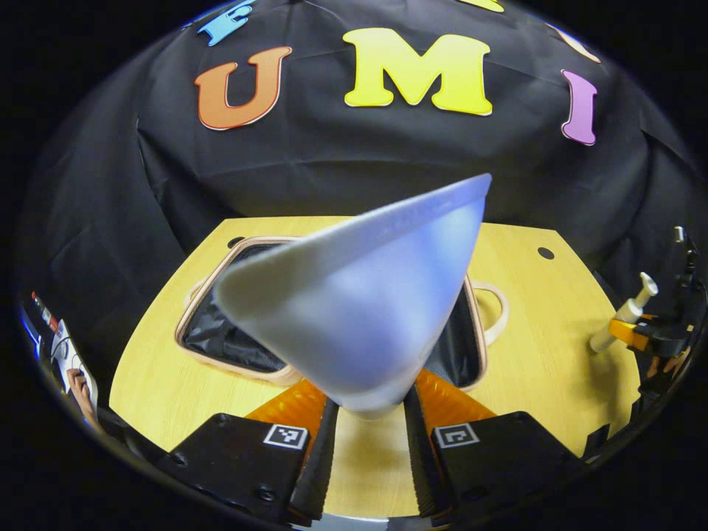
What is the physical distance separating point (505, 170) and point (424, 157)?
222 millimetres

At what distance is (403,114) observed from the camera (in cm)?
43.0

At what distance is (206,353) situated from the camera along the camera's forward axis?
290mm

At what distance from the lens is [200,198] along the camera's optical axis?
0.668 m

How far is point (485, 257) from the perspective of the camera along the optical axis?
489mm

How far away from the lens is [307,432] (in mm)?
63

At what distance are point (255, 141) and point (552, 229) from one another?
0.960 metres

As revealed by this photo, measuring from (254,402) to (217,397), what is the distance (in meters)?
0.068

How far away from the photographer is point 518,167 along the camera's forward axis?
454 mm

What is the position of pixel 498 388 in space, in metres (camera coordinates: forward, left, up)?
(0.253, -0.206, -0.205)

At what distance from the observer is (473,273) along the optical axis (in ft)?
1.476

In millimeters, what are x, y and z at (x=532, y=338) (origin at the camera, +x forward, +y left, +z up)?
(307, -307, -144)

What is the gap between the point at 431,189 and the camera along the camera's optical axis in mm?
556

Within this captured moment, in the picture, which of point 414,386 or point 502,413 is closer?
point 414,386

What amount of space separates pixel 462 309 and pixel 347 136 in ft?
1.622

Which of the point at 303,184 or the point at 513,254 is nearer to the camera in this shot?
the point at 513,254

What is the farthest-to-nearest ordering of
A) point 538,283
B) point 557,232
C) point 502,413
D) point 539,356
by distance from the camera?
point 557,232 → point 538,283 → point 539,356 → point 502,413
